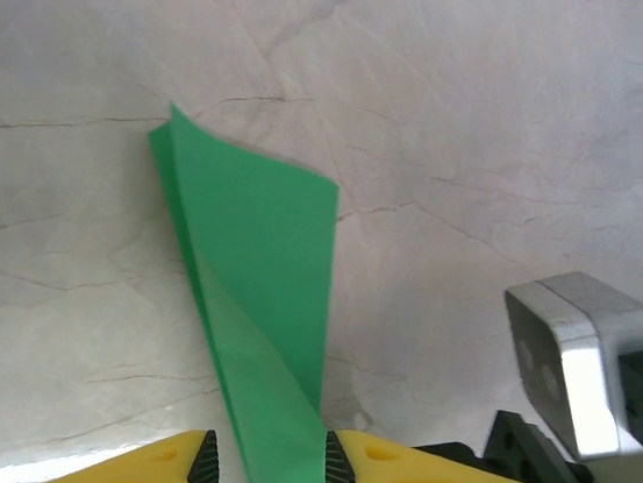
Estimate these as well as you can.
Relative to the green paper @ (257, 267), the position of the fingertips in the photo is lower.
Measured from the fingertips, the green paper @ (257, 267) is 3.7 inches away.
